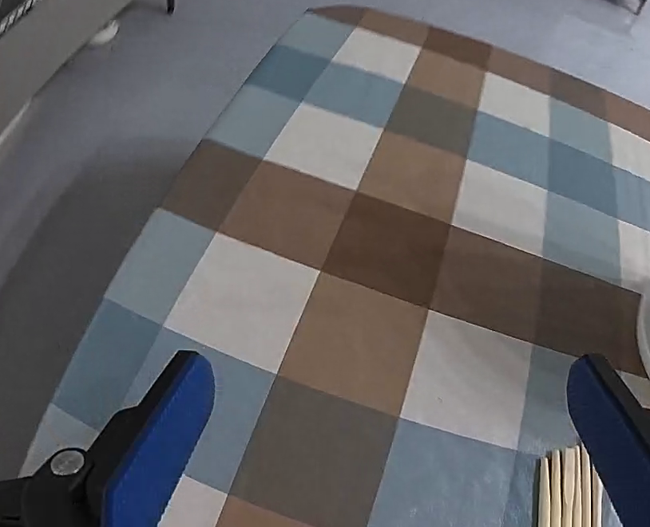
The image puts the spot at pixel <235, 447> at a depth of 21.3 cm.
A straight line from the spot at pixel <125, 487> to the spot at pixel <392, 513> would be 16.3 cm long.
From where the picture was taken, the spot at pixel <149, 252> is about 26.3 cm away.
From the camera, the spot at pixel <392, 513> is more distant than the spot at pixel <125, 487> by 13.0 cm.
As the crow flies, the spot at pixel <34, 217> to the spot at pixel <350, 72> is 56.5 cm.
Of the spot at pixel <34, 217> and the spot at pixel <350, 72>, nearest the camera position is the spot at pixel <350, 72>.
